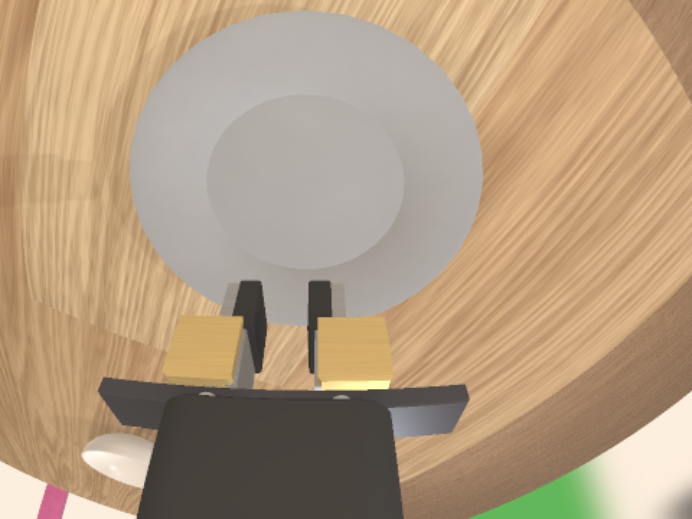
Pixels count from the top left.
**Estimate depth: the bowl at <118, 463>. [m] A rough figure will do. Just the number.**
0.42

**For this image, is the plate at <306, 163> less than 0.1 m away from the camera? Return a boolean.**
False

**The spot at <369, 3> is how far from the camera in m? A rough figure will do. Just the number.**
0.15

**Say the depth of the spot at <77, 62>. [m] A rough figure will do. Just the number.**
0.14

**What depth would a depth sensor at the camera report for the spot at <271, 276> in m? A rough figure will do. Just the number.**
0.23

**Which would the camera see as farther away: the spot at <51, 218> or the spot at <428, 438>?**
spot at <428, 438>

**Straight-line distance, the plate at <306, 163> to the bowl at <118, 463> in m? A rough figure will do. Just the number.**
0.50

